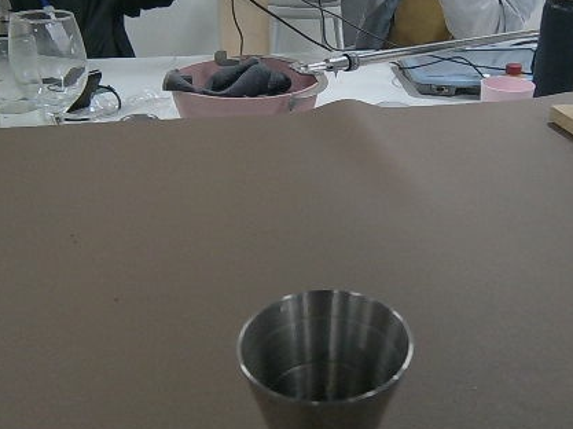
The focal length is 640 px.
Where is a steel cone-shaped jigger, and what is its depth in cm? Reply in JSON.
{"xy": [326, 356], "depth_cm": 19.5}
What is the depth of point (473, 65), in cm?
111.8
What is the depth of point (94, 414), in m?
0.30
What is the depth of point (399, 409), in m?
0.31
